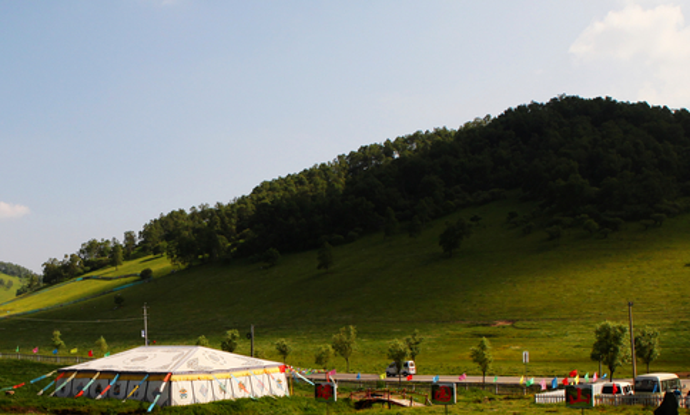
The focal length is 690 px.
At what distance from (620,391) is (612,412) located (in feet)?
39.3

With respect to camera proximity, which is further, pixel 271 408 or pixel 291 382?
pixel 291 382

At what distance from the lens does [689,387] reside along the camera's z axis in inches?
2117

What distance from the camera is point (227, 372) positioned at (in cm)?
4445

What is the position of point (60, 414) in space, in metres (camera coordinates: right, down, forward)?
(-14.42, 10.47, 35.54)

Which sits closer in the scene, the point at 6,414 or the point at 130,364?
the point at 6,414

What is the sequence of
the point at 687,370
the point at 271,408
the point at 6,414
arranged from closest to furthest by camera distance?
the point at 6,414 → the point at 271,408 → the point at 687,370

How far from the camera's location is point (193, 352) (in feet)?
150

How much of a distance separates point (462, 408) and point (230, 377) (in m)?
14.6

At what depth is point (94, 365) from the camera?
45122 millimetres

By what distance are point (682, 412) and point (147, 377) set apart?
98.3 ft

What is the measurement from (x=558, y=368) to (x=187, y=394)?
40302mm

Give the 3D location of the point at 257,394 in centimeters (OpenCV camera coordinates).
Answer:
(-581, 1234, 4642)

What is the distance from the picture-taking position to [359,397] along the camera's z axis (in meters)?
45.7

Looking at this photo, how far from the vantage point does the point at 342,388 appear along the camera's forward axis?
54.9 metres

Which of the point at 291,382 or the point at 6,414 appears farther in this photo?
the point at 291,382

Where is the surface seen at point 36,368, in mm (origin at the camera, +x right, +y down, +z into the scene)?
(-23401, 12204, 52865)

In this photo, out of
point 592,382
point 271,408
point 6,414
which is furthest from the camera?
point 592,382

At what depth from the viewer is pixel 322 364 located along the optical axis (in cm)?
6966

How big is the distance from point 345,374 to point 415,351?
7.79 m

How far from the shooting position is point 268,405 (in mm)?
40571

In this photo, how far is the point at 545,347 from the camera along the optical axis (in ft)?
264

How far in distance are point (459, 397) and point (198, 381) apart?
18441mm
